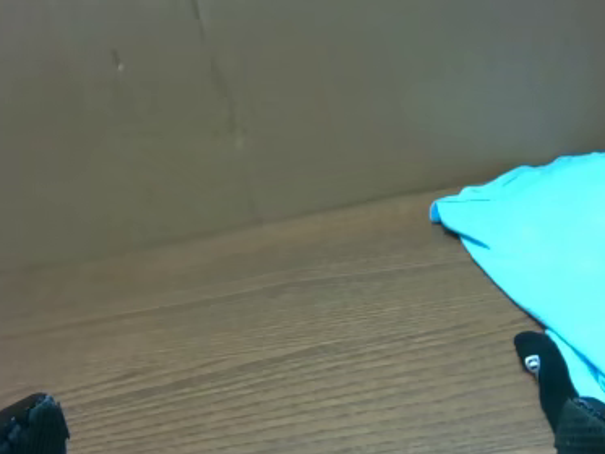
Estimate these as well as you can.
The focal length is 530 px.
### What distance separates the point at <521, 268> from the camera? Measure in mm. A rough figure will do. Digits only.
425

### Depth estimate for the point at <336, 124>, please. Measure in mm. A rough figure will do. Digits only.
586

### In the actual world, the point at <206, 219> is how far from the point at <558, 2>? Measure in mm. A rough figure will do. Digits only.
451

### Camera distance of the point at <294, 354>? Measure in mm. A rough figure will do. Digits only.
405

### Which one is less deep in the scene, the point at <206, 219> or the point at <372, 42>?
point at <372, 42>

### depth from camera for the point at <558, 2>
Measure in mm. A rough figure will do. Digits only.
517

### What's the length of the vector from the point at <336, 124> to the point at <28, 234>? Measure in mm. A rough figure will do. Digits only.
419

### Estimate depth: the point at <28, 234>. Measure in mm. A rough figure will do. Digits only.
678

